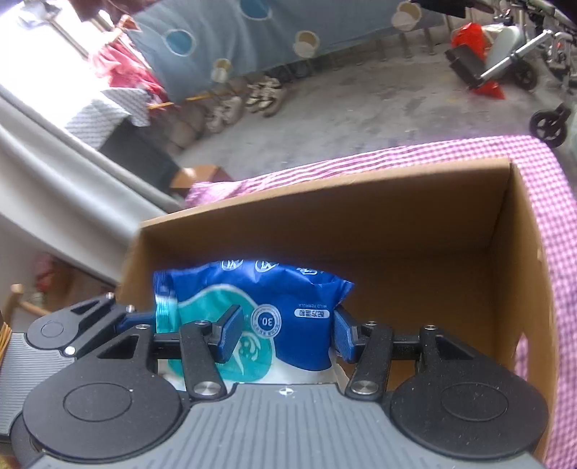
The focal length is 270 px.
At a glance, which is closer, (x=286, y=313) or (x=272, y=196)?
(x=286, y=313)

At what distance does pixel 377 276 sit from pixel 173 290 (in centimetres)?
17.8

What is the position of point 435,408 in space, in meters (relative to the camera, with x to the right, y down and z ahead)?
(0.034, 0.037, 0.047)

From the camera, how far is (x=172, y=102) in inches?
63.22

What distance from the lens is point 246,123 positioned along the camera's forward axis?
144.5 centimetres

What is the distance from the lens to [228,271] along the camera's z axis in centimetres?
15.1

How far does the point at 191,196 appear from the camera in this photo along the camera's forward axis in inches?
17.73

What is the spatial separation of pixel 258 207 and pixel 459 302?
191mm

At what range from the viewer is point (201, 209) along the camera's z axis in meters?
0.237

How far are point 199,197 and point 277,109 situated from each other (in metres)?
1.144

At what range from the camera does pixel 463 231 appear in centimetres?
18.0

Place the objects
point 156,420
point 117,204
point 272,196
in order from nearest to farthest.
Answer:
point 156,420
point 272,196
point 117,204

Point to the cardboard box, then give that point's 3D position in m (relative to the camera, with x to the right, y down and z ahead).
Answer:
(379,224), at (0.071, -0.017, 0.200)

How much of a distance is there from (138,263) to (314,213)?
21.6cm

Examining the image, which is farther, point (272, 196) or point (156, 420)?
point (272, 196)

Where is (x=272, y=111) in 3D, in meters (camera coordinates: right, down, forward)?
(-0.079, -0.727, 1.336)

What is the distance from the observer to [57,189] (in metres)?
0.732

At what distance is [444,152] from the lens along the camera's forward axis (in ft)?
0.937
